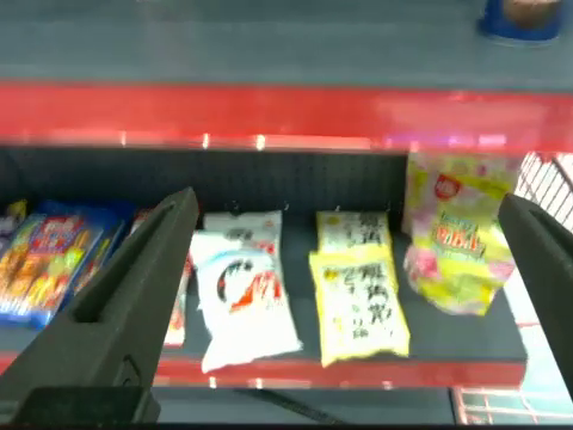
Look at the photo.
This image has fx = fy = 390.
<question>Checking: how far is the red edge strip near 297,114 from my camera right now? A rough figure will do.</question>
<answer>24 centimetres</answer>
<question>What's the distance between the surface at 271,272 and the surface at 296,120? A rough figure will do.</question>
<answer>31 centimetres</answer>
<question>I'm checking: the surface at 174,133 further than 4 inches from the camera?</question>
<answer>yes</answer>
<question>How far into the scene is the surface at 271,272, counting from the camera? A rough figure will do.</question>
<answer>52 centimetres</answer>
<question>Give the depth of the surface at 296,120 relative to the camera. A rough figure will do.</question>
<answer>24 centimetres</answer>
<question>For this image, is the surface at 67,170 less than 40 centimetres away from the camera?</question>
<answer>no</answer>
